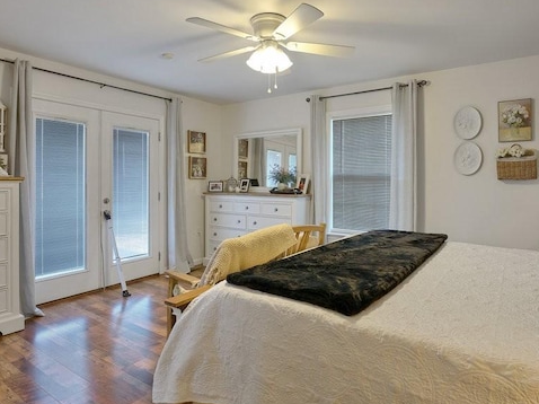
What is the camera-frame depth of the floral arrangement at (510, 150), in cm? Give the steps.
Edge pixels: (497, 151), (527, 150)
True size across the line of sight ≈ 29.0 cm
Apparent size = sqrt((527 - 497)^2 + (151 - 150)^2) = 30 px
Focal length ≈ 350 px
Depth = focal length * true size / apparent size = 350 * 29.0 / 30 = 338.3 cm
